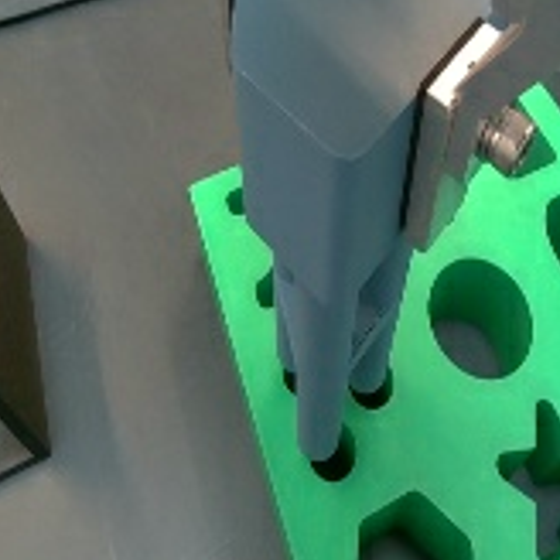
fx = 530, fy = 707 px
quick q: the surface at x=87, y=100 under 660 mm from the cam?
yes

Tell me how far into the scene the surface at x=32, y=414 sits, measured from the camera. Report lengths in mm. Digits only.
280

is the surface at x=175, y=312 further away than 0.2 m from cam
yes

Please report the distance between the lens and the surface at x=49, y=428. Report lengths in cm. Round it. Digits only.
30

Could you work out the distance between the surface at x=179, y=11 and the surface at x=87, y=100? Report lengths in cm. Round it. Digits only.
10

